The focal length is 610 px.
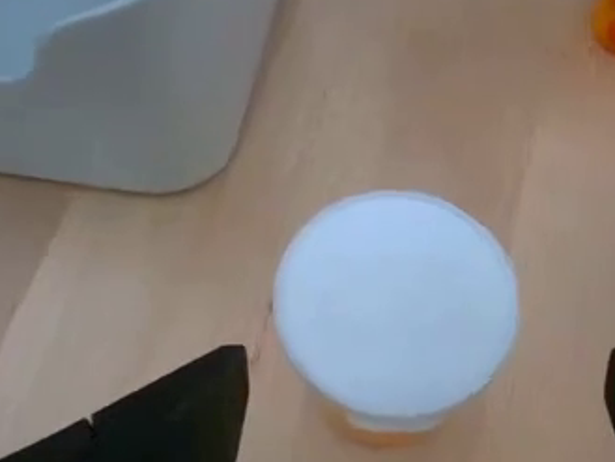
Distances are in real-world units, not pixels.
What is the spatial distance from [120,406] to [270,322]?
0.097 meters

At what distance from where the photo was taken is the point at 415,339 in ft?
0.347

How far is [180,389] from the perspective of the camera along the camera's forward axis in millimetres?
85

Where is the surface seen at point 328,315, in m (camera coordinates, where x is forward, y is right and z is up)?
(0.108, 0.004, -0.015)

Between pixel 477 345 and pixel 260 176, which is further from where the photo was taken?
pixel 260 176

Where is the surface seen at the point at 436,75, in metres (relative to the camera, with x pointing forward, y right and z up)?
(0.213, 0.045, 0.054)

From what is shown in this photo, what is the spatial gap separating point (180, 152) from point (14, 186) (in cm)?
6.3

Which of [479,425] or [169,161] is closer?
[479,425]

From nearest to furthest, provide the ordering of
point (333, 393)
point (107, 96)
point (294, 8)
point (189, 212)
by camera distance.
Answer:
point (333, 393)
point (107, 96)
point (189, 212)
point (294, 8)

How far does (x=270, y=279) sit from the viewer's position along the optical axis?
7.16 inches

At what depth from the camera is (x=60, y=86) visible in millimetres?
148

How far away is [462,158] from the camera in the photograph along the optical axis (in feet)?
0.647

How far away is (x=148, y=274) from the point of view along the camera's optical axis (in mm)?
185

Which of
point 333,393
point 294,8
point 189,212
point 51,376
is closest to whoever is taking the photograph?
point 333,393

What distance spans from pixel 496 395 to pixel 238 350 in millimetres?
90

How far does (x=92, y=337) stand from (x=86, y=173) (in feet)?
0.162

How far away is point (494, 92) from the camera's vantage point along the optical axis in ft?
0.683

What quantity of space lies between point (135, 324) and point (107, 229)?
0.110 feet

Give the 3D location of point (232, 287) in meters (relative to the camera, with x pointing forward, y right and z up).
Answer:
(0.182, -0.022, -0.017)

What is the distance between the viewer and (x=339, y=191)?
0.637 feet

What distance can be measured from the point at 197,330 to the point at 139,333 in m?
0.017

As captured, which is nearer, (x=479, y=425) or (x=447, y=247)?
(x=447, y=247)

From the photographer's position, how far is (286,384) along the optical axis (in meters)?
0.167
